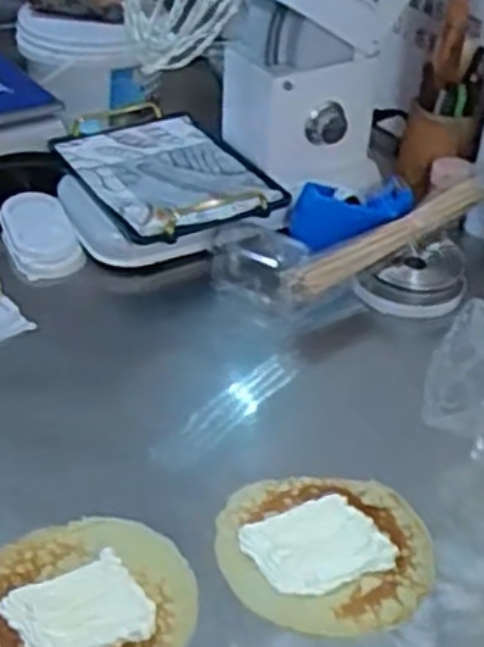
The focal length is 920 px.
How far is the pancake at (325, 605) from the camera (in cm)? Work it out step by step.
Endpoints: (215, 556), (434, 556)
Physical span ≈ 18.3 cm
Span in pixels = 434 − 215 = 219 px
Depth = focal length × physical span / span in pixels = 920 × 18.3 / 219 = 76.9 cm
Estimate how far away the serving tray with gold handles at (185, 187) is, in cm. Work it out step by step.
Endpoints: (50, 143), (290, 201)
Physical span ≈ 32.5 cm
Span in pixels = √((290 − 50)² + (201 − 143)²) = 247 px
Depth = focal length × physical span / span in pixels = 920 × 32.5 / 247 = 121.1 cm
